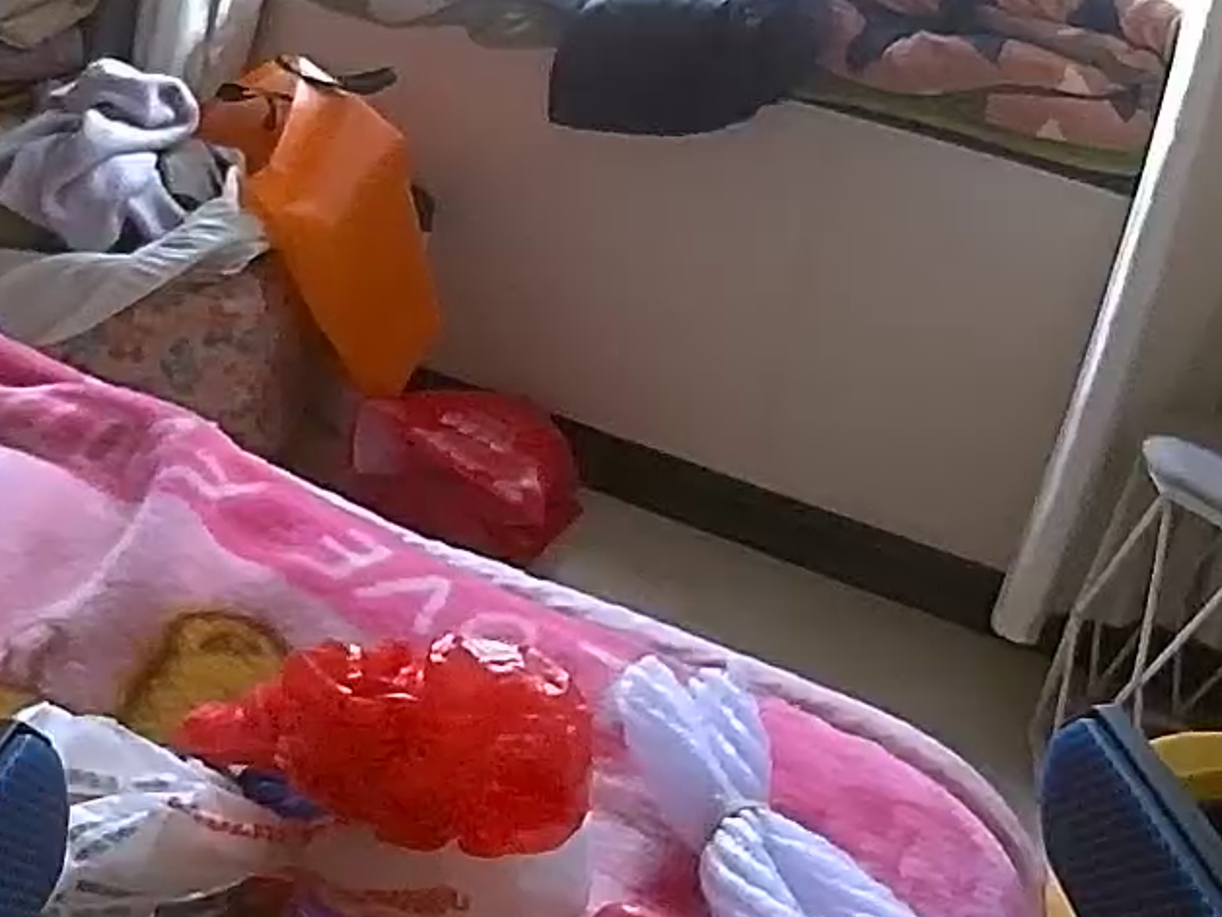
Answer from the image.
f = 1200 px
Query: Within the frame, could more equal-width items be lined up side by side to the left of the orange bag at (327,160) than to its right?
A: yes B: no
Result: B
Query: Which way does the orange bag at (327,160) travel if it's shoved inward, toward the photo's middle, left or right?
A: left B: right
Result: B
